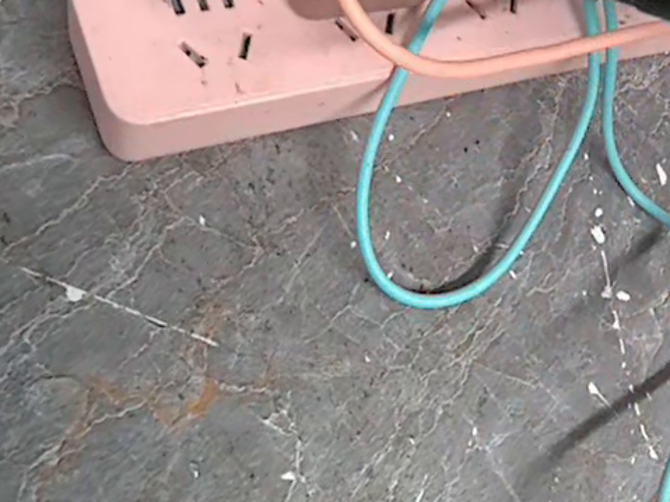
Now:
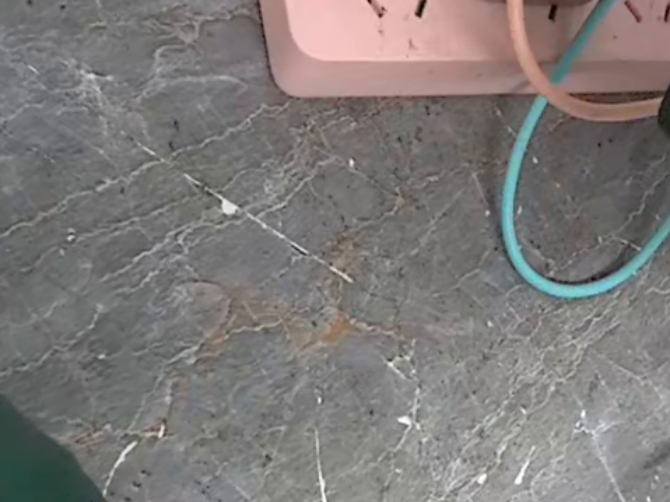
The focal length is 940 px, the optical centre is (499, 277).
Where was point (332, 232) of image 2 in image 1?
[190, 298]
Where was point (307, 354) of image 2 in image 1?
[176, 429]
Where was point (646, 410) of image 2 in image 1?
[540, 414]
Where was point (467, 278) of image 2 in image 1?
[339, 317]
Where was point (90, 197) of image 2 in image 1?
out of view
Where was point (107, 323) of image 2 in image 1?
out of view
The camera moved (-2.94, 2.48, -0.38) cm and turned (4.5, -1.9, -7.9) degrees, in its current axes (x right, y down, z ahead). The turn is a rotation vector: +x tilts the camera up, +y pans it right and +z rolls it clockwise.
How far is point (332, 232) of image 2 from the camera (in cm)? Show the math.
Same point in image 1: (190, 298)
Lens distortion: small
Without the rotation = (190, 298) rotated by (-4.5, 1.9, 7.9) degrees = (218, 331)
Shift in x = 218 - 332 = -114 px
Pixels from centre = 218 - 499 = -281 px
Depth = (focal length × move right - pixels from centre × move ahead) / shift = (940 × (-2.94) - (-281) × (-0.38)) / (-114) = (-2763.6 - 106.78) / (-114) = -2870.38 / (-114) = 25.2 cm
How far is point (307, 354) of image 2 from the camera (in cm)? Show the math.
Same point in image 1: (176, 429)
Lens distortion: small, but non-square pixels can throw off triangulation
Estimated depth ≈ 23.8 cm
